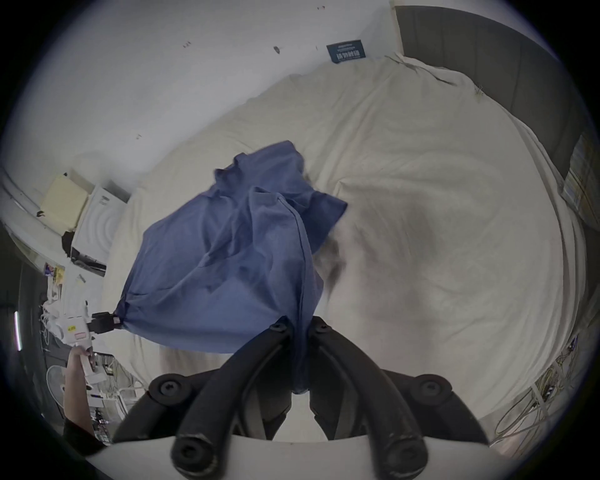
Input: Distance from the spot at <189, 310> to the spot at <330, 362> (mm)? Reply in plain English.
Output: It's about 218 millimetres.
Input: Give me the depth of the spot at <189, 310>. (Unit: mm) Reply in plain English.
Output: The spot at <189, 310> sits about 201 millimetres away.
Input: how far away is the spot at <173, 352> from the camera in this shot
(Unit: mm) Reply in plain English.
Output: I'd estimate 196 millimetres.
Input: If I'm looking through this camera, how far away is the spot at <181, 250> (mm)? Reply in plain English.
Output: 247 millimetres or so.
Input: Of the spot at <375, 357> and the spot at <187, 183>, which lies nearer to the camera? Reply in plain English.
Output: The spot at <375, 357> is nearer.
Input: The spot at <330, 362> and the spot at <417, 374>: which one is nearer to the camera? Reply in plain English.
Output: The spot at <330, 362> is nearer the lens.
Input: If you measured straight from the spot at <375, 357> to the spot at <173, 352> with a ruler, what would you get (mm)? Reply in plain English.
Output: Estimated: 285 millimetres.
